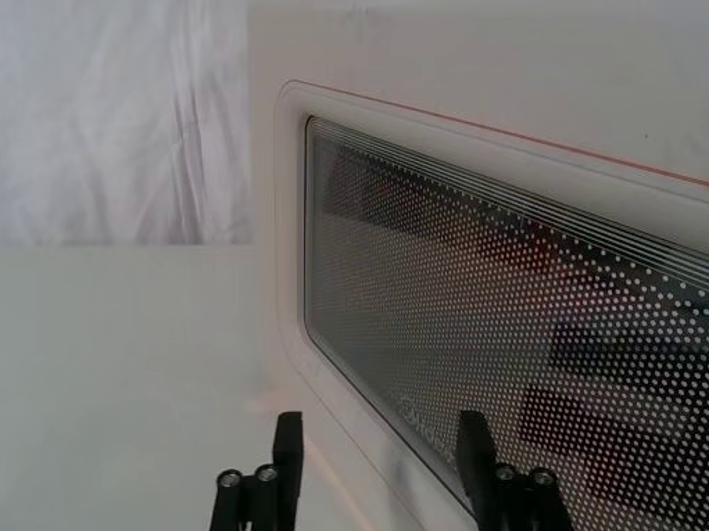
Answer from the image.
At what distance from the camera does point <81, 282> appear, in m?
0.536 metres
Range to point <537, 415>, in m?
0.183 metres
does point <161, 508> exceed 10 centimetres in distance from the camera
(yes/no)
Yes
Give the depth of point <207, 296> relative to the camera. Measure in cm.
52.0 centimetres
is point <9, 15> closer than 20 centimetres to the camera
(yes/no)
No
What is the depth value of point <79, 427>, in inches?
14.0 inches
